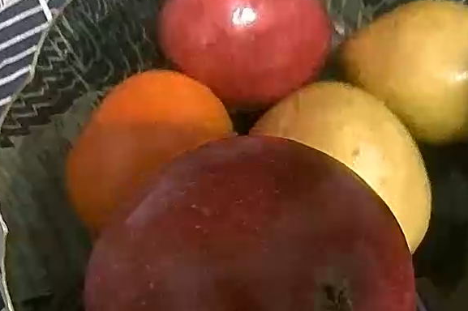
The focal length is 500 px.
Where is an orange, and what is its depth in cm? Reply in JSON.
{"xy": [136, 145], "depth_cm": 15.6}
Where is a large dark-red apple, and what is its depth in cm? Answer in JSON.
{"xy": [250, 287], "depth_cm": 7.8}
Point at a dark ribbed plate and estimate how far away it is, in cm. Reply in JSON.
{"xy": [104, 27], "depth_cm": 20.0}
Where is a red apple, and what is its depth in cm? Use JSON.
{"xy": [246, 23], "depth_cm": 17.0}
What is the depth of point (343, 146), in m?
0.157
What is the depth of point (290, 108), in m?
0.170
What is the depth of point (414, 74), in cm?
17.9
